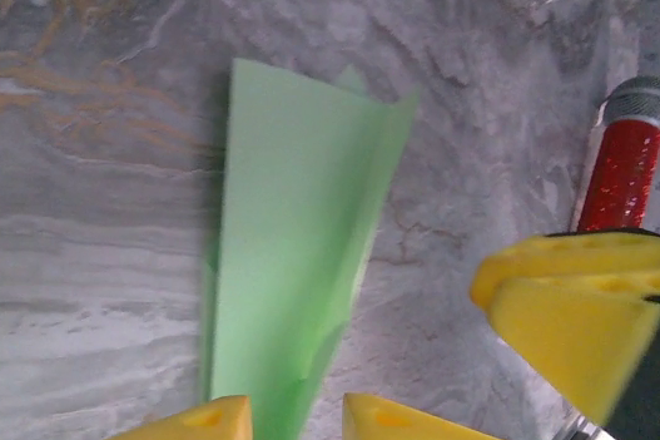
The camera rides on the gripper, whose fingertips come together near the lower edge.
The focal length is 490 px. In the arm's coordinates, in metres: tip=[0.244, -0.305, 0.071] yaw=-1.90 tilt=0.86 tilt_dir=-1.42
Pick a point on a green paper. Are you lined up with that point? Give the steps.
Green paper: pixel (313, 148)
Where the gripper would land if it went straight down: (144, 353)
Gap right in the picture ≈ 0.065 m
Gap up in the picture ≈ 0.058 m
Picture right, in the arm's axes = (cos(yaw), sin(yaw)) = (cos(-1.90), sin(-1.90)) = (-0.323, -0.946)
Picture up, in the arm's axes = (-sin(yaw), cos(yaw)) = (0.946, -0.323)
Move = gap right × picture right + gap up × picture up = 0.065 × (-0.323, -0.946) + 0.058 × (0.946, -0.323) = (0.034, -0.080) m
New position = tip + move = (0.244, -0.305) + (0.034, -0.080) = (0.278, -0.385) m
Distance to move = √(0.034² + (-0.080)²) = 0.087 m
Lined up (within 0.02 m)? 0.087 ≥ 0.02, so no
